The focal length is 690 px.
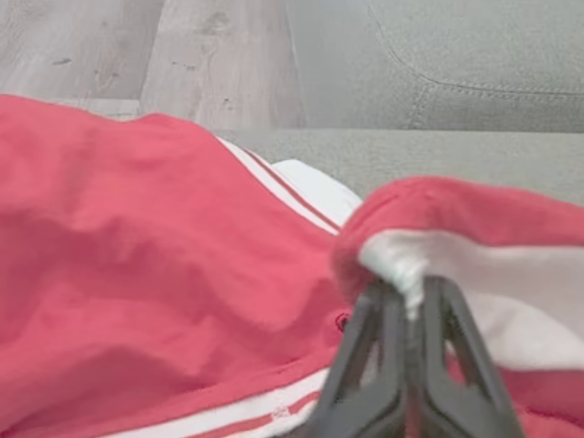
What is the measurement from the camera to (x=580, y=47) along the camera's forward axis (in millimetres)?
587

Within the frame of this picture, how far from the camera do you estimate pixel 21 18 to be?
4.881ft

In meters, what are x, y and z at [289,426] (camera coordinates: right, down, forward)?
(0.000, 0.062, 0.206)

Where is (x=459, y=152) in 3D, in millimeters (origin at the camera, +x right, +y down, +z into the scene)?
(94, -37, 377)

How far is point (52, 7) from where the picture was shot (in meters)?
1.538

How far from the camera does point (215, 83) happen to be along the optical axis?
130.0 centimetres

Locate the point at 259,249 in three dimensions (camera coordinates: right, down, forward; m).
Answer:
(-0.011, 0.011, 0.248)

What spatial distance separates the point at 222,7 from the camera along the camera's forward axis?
161.8 cm

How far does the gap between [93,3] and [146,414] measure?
4.977ft

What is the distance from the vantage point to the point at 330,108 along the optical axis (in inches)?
28.49

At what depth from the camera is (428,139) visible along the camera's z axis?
0.388m

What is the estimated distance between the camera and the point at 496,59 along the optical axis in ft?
1.874

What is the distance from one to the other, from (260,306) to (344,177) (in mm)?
128

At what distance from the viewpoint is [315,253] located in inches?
9.80

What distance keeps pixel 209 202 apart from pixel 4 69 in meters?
1.159
